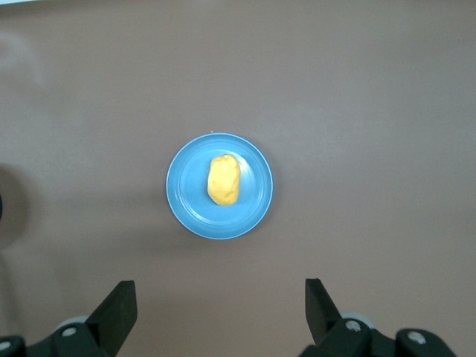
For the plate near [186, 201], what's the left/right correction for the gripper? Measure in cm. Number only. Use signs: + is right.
-8.8
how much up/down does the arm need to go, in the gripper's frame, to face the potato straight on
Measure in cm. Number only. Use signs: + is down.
-1.9
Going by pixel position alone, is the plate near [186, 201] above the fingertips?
yes
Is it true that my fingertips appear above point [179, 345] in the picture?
yes
